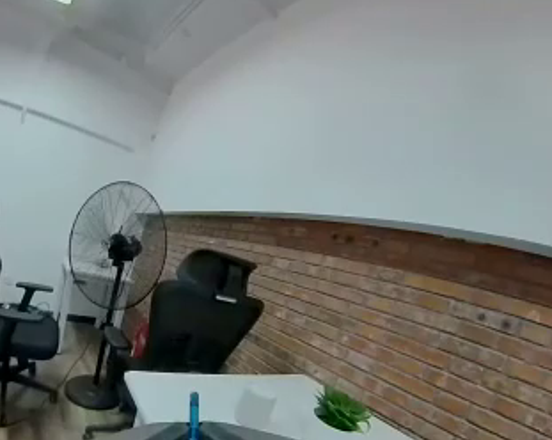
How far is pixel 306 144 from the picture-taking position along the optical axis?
1.40 metres

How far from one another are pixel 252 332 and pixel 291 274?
1.232 feet

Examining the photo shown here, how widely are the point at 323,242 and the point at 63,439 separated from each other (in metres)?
1.66

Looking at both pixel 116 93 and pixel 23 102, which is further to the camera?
pixel 116 93

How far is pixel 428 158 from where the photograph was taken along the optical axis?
0.99m

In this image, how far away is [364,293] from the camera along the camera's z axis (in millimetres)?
1089

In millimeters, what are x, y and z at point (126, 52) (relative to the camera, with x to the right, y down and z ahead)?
(-1468, -1961, 2610)

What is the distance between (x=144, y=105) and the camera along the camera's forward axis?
2.92 m

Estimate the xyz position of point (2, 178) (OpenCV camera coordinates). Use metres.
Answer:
(-2.456, -0.597, 1.768)

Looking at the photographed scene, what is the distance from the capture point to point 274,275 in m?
1.41

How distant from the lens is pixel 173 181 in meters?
2.26

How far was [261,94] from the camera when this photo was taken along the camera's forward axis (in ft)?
5.89

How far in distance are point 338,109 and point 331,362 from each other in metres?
1.13

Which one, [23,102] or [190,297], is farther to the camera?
[23,102]

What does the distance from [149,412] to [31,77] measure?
3.25 meters

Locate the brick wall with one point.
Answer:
[476, 329]

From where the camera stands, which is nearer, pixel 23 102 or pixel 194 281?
pixel 194 281

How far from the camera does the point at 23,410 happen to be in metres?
0.77
